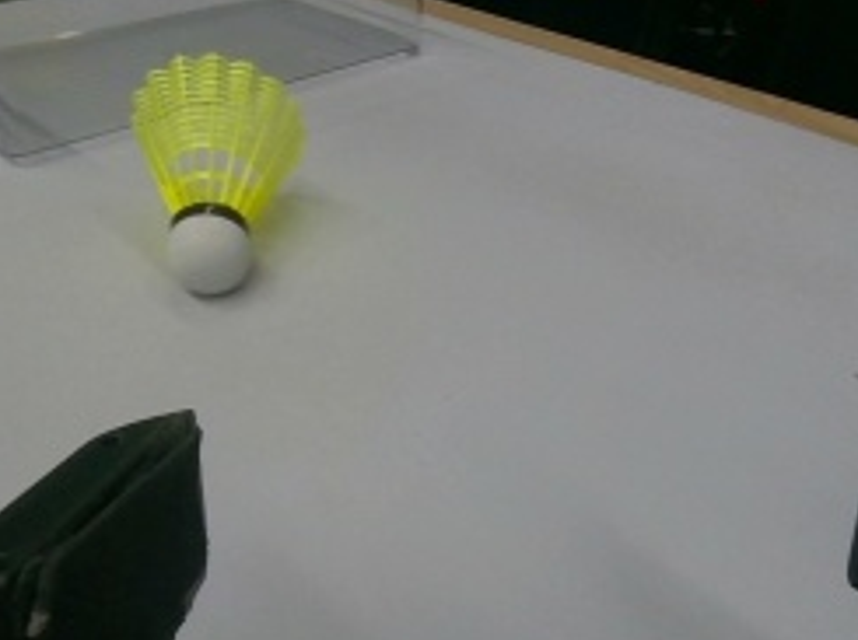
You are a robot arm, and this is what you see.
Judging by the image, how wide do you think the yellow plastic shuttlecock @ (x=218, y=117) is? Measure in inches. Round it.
2 in or so.
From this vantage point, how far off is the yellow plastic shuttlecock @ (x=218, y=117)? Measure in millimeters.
268 mm or so.
